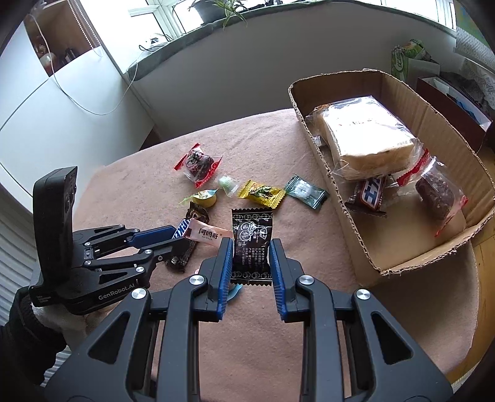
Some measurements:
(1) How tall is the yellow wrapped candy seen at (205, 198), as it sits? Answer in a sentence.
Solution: As it sits, the yellow wrapped candy seen at (205, 198) is 2.6 cm tall.
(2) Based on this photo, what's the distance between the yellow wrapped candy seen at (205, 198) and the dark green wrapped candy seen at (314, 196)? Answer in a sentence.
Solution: The straight-line distance between the yellow wrapped candy seen at (205, 198) and the dark green wrapped candy seen at (314, 196) is 11.8 cm.
